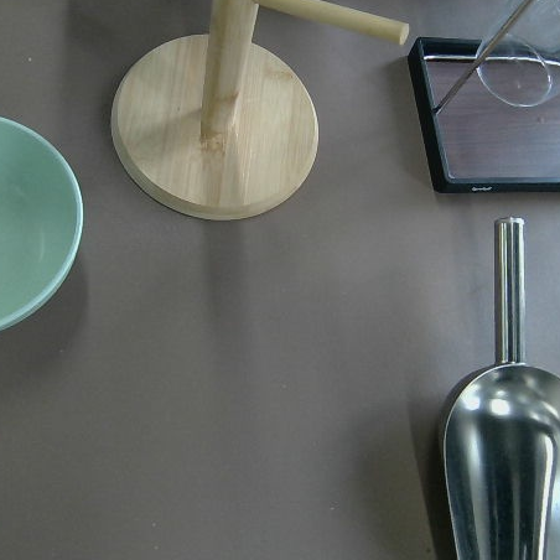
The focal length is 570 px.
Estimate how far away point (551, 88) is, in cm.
40.0
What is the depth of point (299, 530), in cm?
33.8
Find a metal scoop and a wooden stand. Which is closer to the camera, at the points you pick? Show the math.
Metal scoop: at (517, 436), depth ≈ 35.4 cm
Wooden stand: at (214, 125), depth ≈ 39.6 cm
Depths: 35.4 < 39.6
Closer to the camera: metal scoop
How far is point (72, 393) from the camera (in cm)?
34.3
